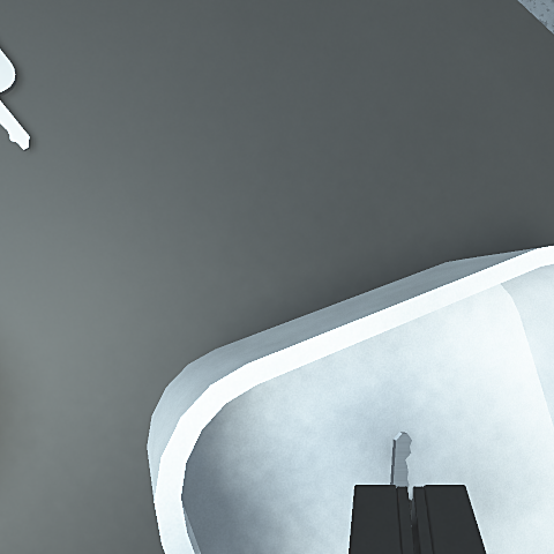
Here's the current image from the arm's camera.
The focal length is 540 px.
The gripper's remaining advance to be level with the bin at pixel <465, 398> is 12.3 cm.
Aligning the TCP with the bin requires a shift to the right.
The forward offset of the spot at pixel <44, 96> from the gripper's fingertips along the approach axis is 11.6 cm.
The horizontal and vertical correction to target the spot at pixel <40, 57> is 12.5 cm to the left and 8.6 cm up.
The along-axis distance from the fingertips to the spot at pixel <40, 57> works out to 12.2 cm.
